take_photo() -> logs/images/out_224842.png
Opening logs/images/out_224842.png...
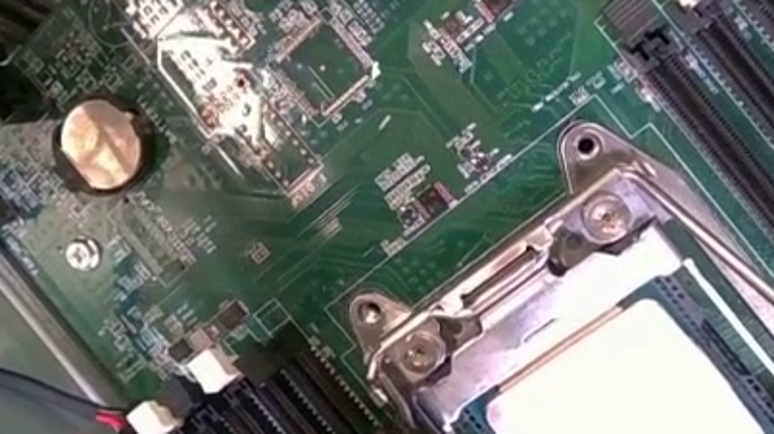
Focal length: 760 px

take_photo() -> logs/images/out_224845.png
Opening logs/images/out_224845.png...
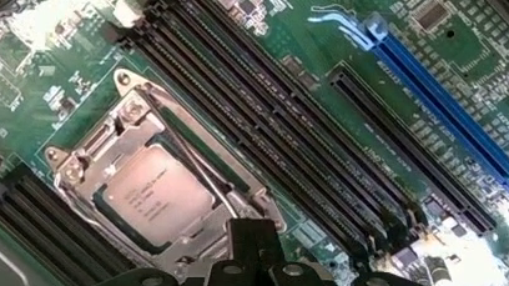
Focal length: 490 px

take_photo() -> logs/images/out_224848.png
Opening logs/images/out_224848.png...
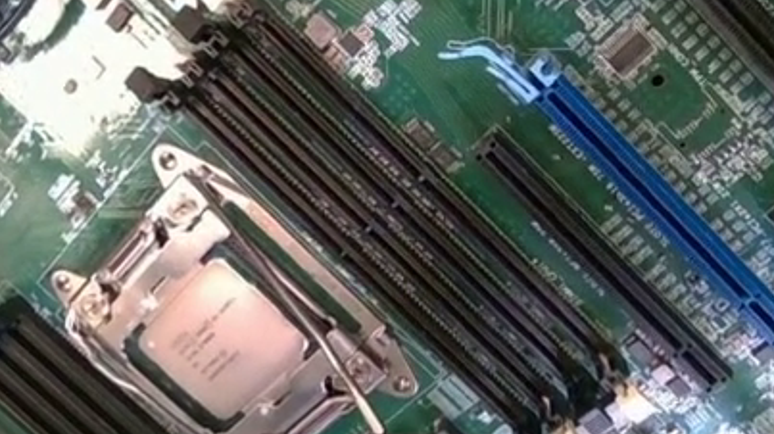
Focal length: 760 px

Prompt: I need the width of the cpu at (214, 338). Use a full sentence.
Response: In reality, the cpu at (214, 338) is 4.1 centimeters wide.

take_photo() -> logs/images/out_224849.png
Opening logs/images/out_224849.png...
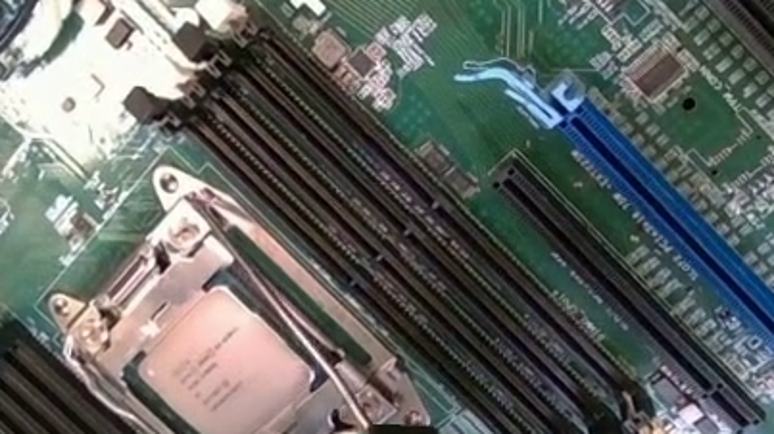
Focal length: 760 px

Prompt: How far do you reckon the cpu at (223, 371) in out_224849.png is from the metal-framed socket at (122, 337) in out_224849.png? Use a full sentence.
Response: The estimated distance from the metal-framed socket at (122, 337) in out_224849.png to the cpu at (223, 371) in out_224849.png is 3.2 centimeters.

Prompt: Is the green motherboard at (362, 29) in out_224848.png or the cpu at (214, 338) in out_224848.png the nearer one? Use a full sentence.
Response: Of the two, the green motherboard at (362, 29) in out_224848.png and the cpu at (214, 338) in out_224848.png, the one nearest the camera is the green motherboard.

